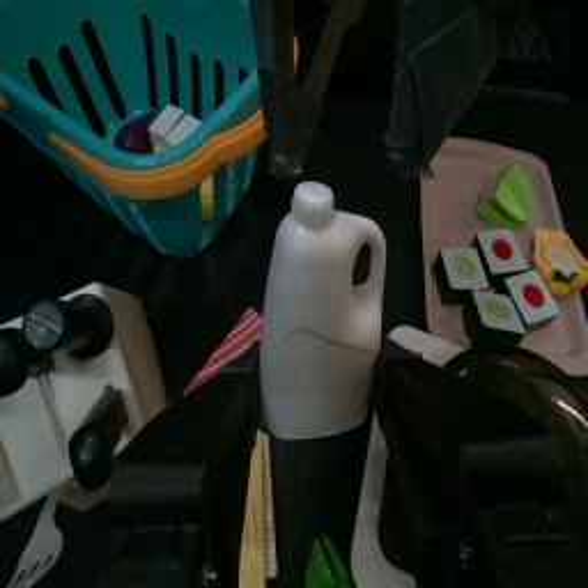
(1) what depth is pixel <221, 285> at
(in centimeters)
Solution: The depth is 29.6 centimeters.
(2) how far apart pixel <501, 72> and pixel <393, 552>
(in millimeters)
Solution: About 425 millimeters.
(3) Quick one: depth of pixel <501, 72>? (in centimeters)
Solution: I'd say 42.5 centimeters.
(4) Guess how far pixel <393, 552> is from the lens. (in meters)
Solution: Maybe 0.209 meters.
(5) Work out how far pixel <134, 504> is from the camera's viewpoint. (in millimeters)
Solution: Pixel <134, 504> sits about 69 millimeters away.
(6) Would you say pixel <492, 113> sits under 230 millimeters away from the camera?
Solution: No.
